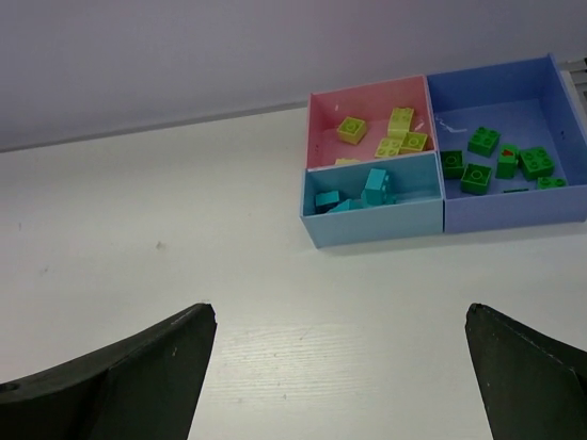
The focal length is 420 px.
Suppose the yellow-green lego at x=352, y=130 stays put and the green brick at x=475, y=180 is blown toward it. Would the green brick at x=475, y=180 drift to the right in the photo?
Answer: no
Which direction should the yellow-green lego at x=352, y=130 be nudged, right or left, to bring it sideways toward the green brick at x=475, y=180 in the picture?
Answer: right
